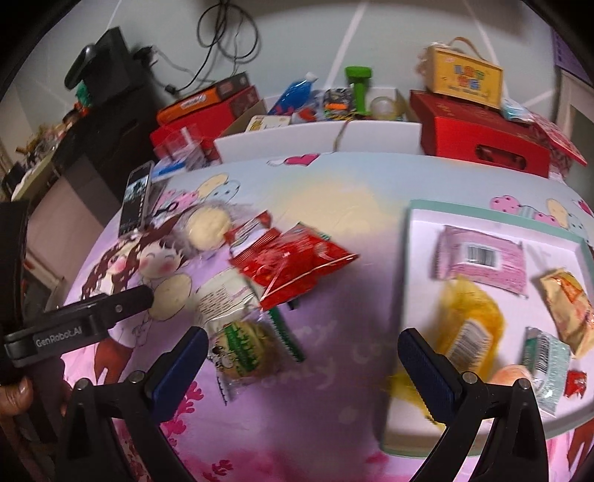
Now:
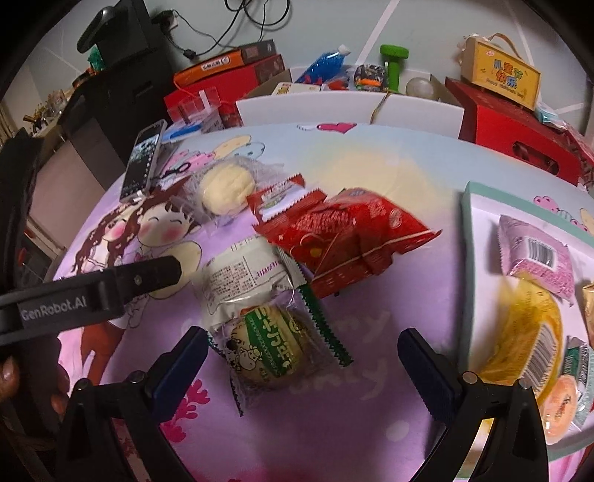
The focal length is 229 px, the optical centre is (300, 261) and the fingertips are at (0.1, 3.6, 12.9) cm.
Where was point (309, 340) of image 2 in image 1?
[272, 344]
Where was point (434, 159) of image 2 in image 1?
[388, 180]
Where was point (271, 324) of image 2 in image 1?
[244, 333]
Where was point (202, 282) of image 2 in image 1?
[193, 306]
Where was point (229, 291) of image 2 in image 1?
[213, 311]
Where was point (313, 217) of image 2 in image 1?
[267, 252]
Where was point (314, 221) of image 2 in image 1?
[267, 256]
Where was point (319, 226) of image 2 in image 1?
[270, 259]
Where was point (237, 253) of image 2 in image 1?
[218, 282]
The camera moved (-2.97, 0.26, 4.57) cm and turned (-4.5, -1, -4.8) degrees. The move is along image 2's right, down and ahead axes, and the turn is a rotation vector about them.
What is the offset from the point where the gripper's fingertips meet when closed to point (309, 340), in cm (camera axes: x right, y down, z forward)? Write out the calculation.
Match in image 1: (272, 344)
Lens distortion: too large to triangulate
Depth ≈ 13.5 cm
Right of the camera ≈ 0.5 cm
Down from the camera ≈ 4.9 cm
From the fingertips = (right, down, depth) - fingertips = (0.5, 4.9, 13.5) - (0.1, 3.6, 12.9) = (0.4, 1.3, 0.6) cm
Would the fingertips close on that exact spot? maybe
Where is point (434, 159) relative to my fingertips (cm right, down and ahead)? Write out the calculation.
Match in image 1: (388, 180)
Lens distortion: too large to triangulate
Depth ≈ 22.2 cm
Right of the camera ≈ 16.2 cm
Down from the camera ≈ -12.3 cm
From the fingertips = (right, down, depth) - fingertips = (16.2, -12.3, 22.2) - (0.1, 3.6, 12.9) = (16.1, -15.9, 9.3) cm
Would the fingertips close on that exact spot? no
